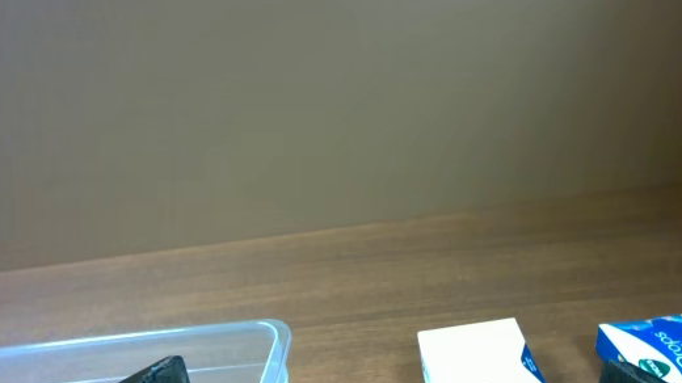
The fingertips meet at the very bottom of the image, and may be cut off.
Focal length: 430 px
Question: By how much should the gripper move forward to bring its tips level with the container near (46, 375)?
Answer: 138 millimetres

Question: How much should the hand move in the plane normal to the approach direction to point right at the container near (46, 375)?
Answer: 238 millimetres to the left / 136 millimetres down

